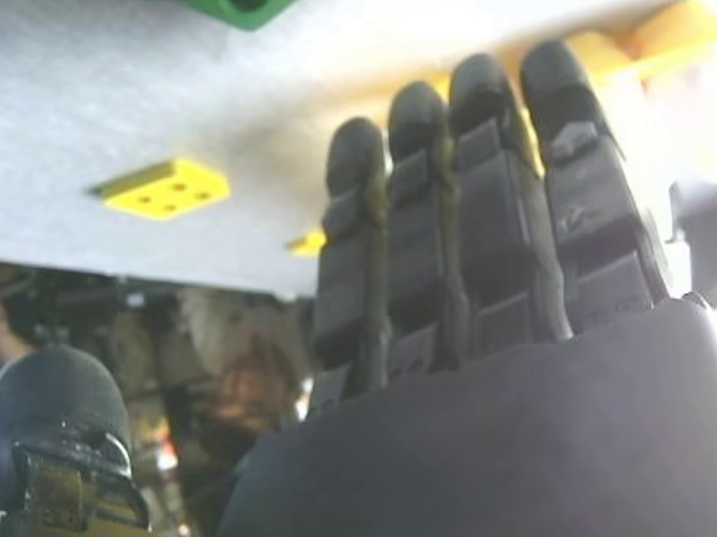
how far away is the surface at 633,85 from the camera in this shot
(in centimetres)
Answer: 21.3 cm
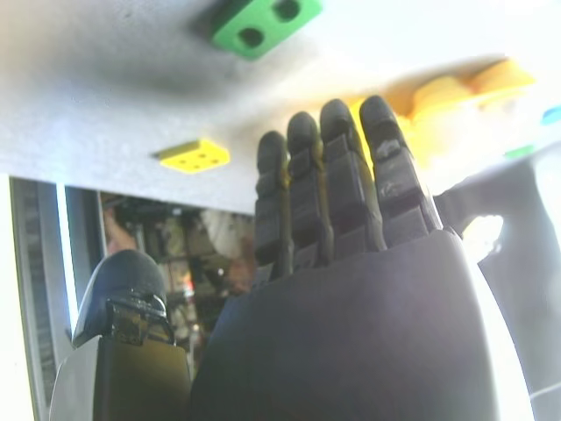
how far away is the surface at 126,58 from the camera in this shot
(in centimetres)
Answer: 12.2 cm
